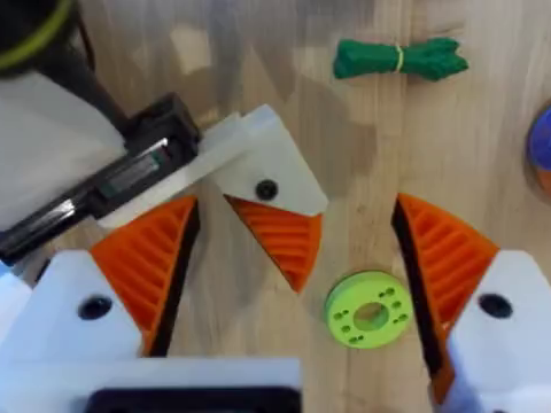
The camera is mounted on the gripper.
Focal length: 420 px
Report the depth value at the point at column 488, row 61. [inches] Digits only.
13.8
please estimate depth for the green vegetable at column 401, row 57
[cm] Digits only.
32.2
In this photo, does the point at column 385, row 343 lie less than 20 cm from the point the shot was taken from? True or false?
False
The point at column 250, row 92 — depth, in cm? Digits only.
34.7
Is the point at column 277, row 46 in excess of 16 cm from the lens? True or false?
True
